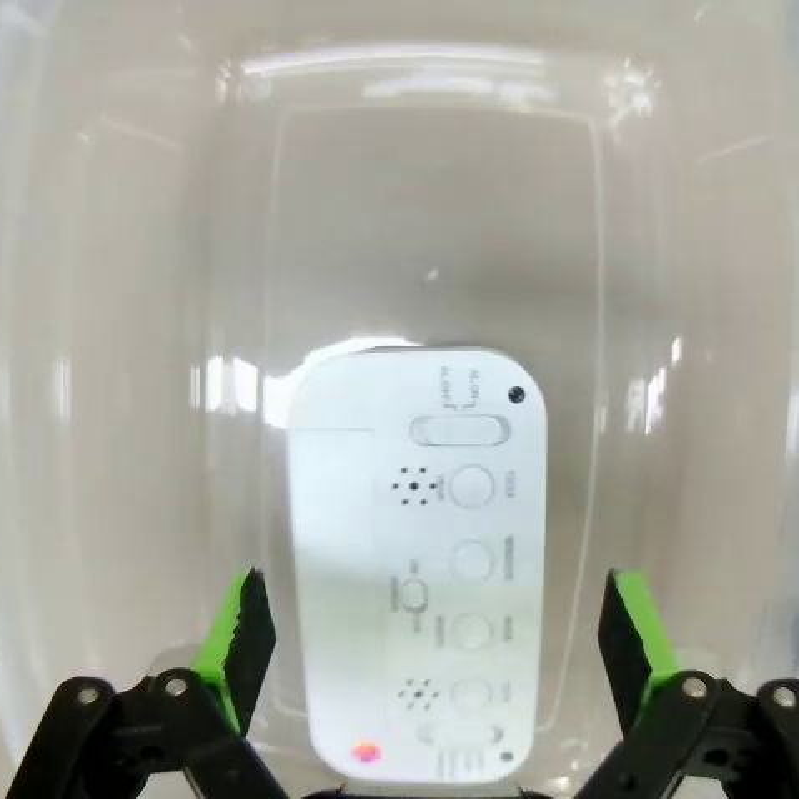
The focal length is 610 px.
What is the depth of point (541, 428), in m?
0.152
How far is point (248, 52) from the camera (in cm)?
19.5
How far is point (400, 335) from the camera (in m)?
0.204
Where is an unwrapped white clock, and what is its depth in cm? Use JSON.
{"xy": [420, 558], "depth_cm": 15.9}
